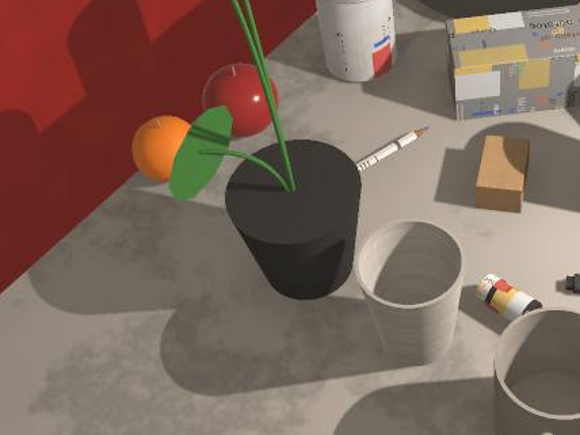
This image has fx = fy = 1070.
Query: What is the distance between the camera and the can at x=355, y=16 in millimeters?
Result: In this image, the depth of the can at x=355, y=16 is roughly 1006 millimeters.
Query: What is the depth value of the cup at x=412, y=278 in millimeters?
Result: From where the picture was taken, the cup at x=412, y=278 is about 869 millimeters away.
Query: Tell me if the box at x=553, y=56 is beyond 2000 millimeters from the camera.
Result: No.
